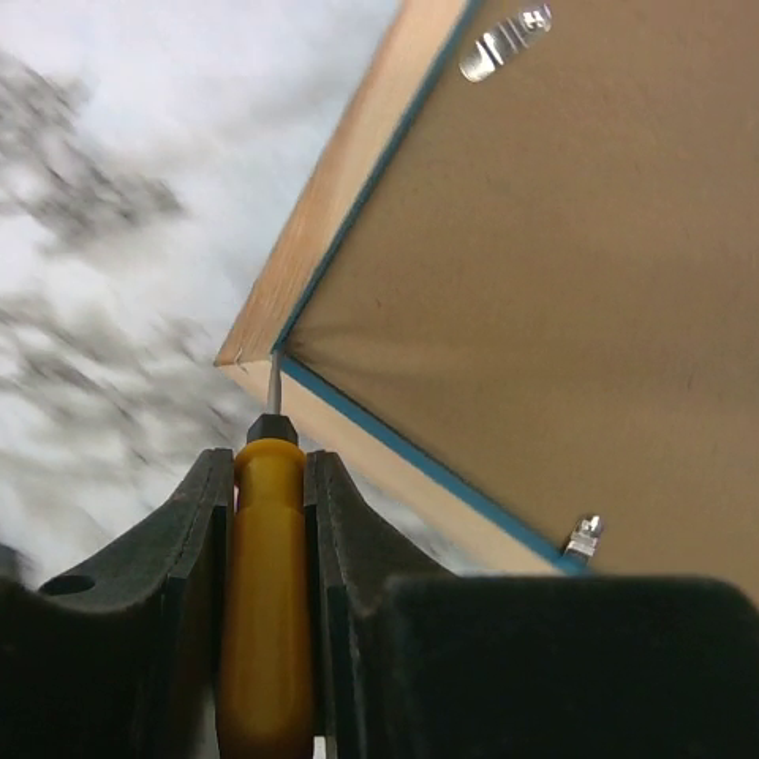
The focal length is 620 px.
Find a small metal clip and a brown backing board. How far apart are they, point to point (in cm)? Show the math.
Small metal clip: at (587, 533), depth ≈ 19.5 cm
Brown backing board: at (558, 296), depth ≈ 17.7 cm
Difference across the image ≈ 7.4 cm
Depth difference = 19.5 − 17.7 = 1.8 cm
Total distance = √(difference across the image² + depth difference²) = √(7.4² + 1.8²) = 7.6 cm
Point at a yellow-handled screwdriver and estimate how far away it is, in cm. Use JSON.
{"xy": [263, 699], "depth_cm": 8.1}
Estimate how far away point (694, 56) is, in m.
0.149
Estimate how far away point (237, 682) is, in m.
0.083
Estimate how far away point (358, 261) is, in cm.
19.3
